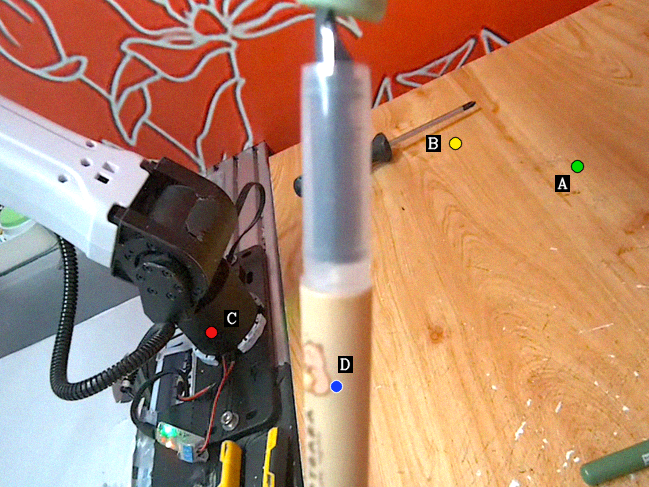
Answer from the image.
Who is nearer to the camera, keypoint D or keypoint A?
keypoint D
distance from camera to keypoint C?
39.3 cm
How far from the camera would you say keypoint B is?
51.6 cm
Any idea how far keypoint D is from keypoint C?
32.9 cm
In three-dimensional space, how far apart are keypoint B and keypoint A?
12.8 cm
